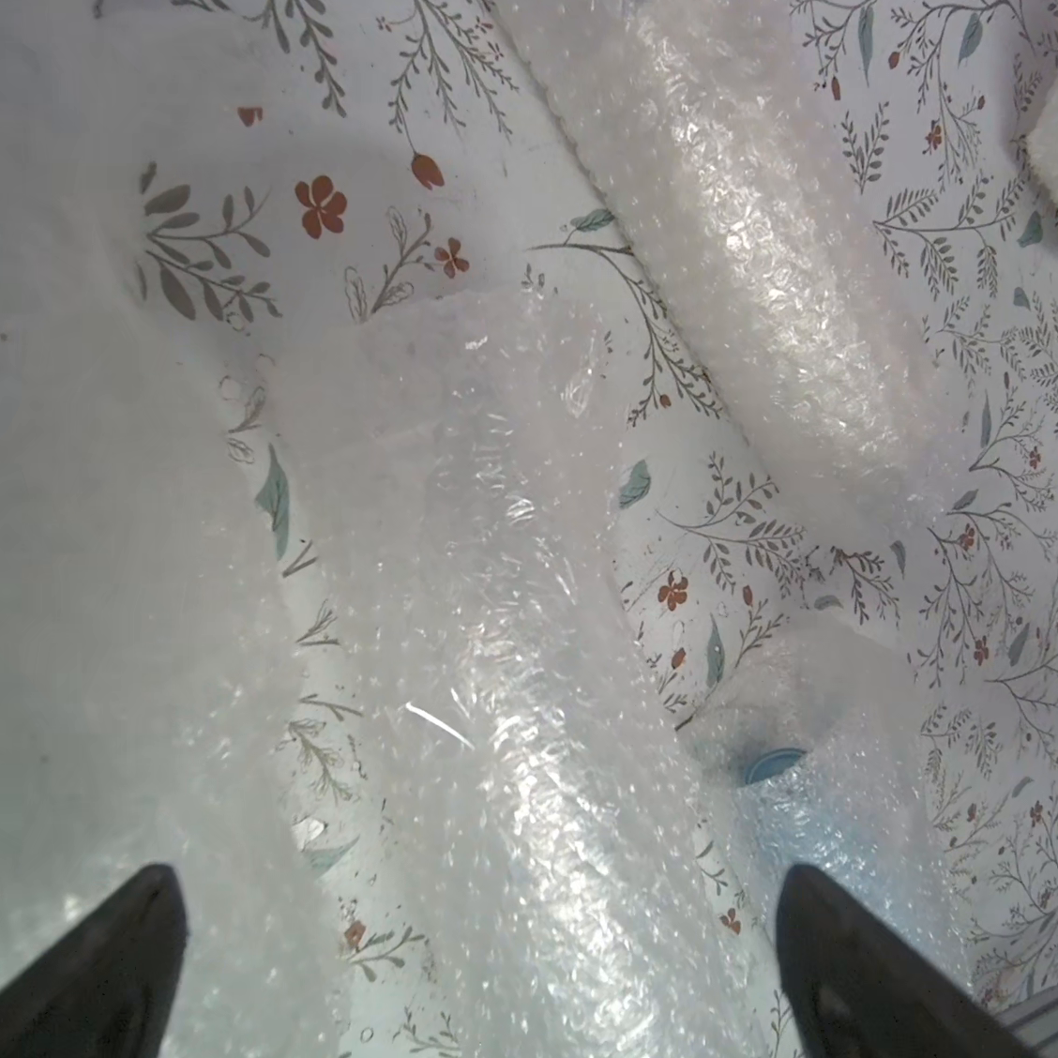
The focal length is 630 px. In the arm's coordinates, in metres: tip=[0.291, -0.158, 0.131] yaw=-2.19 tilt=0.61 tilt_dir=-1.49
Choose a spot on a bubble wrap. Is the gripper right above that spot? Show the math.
Bubble wrap: pixel (666, 74)
Where the gripper would land: (310, 676)
Gap right in the image ≈ 0.101 m
Gap up in the image ≈ 0.174 m
Image right, in the arm's axes = (cos(yaw), sin(yaw)) = (cos(-2.19), sin(-2.19)) = (-0.580, -0.814)
Image up, in the arm's axes = (-sin(yaw), cos(yaw)) = (0.814, -0.580)
Move = gap right × image right + gap up × image up = 0.101 × (-0.580, -0.814) + 0.174 × (0.814, -0.580) = (0.083, -0.183) m
New position = tip + move = (0.291, -0.158) + (0.083, -0.183) = (0.374, -0.341) m
Length of the move = √(0.083² + (-0.183)²) = 0.201 m
Lined up (within 0.02 m)? 0.201 ≥ 0.02, so no
